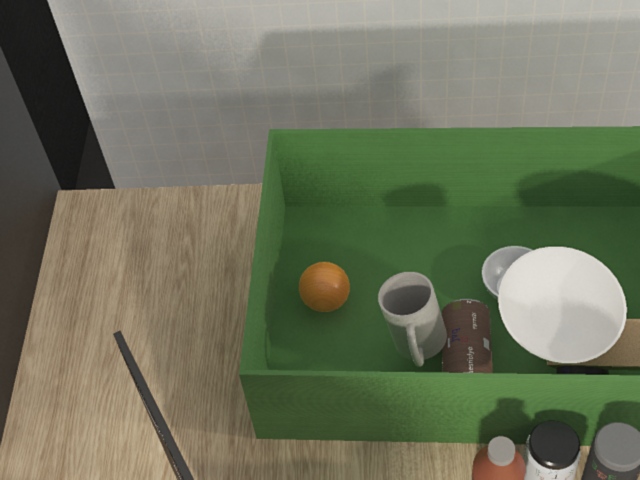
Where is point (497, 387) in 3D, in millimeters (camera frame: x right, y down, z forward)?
(210, 174, 1223)

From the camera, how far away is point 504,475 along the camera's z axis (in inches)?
46.19

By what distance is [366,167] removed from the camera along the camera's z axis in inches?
59.81

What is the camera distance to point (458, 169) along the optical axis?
1.51 metres

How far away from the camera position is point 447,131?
144.8 cm

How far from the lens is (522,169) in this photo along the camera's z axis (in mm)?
1502

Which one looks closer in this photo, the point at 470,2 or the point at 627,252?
the point at 627,252

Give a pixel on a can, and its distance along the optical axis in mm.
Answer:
(467, 337), 1360 mm

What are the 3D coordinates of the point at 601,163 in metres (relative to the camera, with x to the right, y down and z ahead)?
(0.403, -0.110, 1.481)

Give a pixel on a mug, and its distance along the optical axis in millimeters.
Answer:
(418, 326), 1309 millimeters

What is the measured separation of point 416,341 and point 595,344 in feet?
0.73

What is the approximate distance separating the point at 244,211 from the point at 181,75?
0.36 metres

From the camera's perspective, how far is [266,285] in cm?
141.1

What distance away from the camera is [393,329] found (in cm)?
132.9

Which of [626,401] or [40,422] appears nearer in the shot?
[626,401]

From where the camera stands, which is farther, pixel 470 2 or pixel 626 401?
pixel 470 2

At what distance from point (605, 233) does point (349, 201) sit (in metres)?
0.38

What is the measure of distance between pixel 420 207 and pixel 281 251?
0.22m

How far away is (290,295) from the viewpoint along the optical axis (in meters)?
1.50
